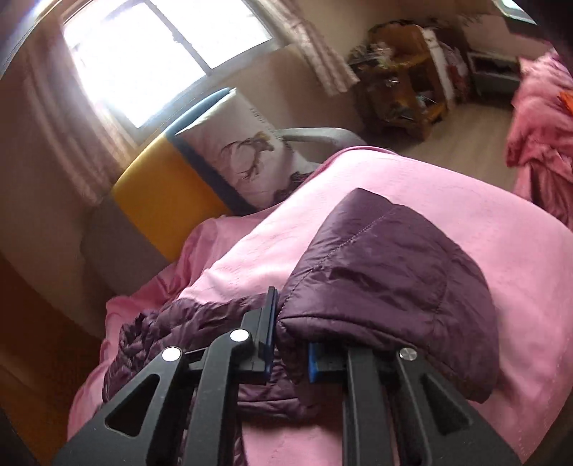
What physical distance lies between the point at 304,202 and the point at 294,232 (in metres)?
0.07

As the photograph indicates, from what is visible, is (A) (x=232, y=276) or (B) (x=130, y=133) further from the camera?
(B) (x=130, y=133)

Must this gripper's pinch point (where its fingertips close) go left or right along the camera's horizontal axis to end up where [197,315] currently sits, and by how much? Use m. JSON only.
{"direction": "left", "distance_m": 0.128}

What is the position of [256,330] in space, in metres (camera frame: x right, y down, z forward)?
(-0.012, 0.036, 0.082)

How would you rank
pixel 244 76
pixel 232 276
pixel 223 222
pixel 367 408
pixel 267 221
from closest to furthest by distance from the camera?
pixel 367 408, pixel 232 276, pixel 267 221, pixel 223 222, pixel 244 76

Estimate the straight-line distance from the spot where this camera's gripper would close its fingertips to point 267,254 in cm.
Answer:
23.3

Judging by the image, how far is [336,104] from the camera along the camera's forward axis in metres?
1.29

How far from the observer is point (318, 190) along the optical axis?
0.41 metres

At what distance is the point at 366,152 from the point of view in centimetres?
42.8

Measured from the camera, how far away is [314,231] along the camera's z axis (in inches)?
13.15

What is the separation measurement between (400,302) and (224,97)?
3.329 ft

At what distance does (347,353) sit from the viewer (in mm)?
67

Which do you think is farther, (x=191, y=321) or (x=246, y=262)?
(x=246, y=262)

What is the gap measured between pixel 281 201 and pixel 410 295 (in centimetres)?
82.3

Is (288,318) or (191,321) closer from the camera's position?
(288,318)

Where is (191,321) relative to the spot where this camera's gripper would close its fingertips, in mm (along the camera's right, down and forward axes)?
(-139, 83, 156)

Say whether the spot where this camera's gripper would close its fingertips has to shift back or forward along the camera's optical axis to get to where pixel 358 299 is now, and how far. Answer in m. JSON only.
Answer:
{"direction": "back", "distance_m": 0.048}

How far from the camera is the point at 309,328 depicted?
75mm

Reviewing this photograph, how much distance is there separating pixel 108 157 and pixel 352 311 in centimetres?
122.7

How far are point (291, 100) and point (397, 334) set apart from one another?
4.679 feet

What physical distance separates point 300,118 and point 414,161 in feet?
3.67

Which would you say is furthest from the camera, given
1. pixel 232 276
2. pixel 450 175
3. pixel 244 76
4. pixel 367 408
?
pixel 244 76

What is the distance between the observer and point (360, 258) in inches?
3.82

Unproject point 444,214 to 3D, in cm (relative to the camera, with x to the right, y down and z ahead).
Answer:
(20.0, -3.1, 22.3)

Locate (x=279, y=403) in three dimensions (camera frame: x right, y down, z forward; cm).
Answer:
(-0.6, 16.2, 17.2)

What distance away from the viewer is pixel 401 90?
1044 mm

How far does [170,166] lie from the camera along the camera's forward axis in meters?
0.84
